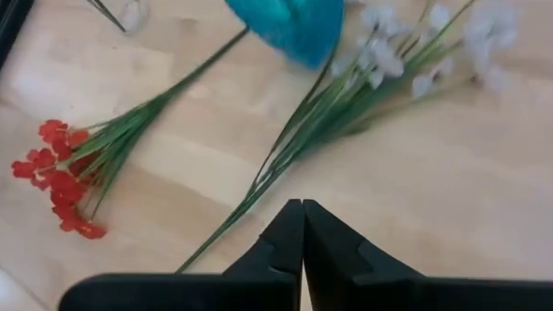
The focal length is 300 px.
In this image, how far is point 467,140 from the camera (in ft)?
0.737

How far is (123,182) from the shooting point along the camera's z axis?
1.124 ft

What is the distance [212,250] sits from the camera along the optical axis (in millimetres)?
281

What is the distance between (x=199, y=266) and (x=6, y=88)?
0.480m

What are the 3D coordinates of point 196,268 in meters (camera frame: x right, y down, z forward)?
(-0.075, 0.107, 0.282)

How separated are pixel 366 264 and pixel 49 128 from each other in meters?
0.456

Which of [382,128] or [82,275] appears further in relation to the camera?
[82,275]

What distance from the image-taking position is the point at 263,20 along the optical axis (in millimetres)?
224

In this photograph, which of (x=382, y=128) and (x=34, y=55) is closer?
(x=382, y=128)

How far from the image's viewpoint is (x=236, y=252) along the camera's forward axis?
27.1 cm

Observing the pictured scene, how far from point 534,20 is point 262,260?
287 millimetres

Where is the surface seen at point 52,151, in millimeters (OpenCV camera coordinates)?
(-265, -4, 352)

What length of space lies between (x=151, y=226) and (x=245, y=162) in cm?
12.3

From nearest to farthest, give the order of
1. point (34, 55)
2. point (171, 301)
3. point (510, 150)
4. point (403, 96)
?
point (171, 301) → point (510, 150) → point (403, 96) → point (34, 55)

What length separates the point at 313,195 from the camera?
258 mm

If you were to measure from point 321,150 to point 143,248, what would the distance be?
210mm

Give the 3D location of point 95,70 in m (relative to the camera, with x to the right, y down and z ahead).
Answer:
(-0.250, -0.117, 0.413)

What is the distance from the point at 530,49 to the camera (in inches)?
8.82

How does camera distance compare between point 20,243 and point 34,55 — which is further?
point 34,55

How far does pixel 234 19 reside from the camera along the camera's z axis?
341mm

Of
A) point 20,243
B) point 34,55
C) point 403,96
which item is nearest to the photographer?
point 403,96

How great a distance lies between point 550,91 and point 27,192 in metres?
0.575

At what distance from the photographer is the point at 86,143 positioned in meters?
0.353
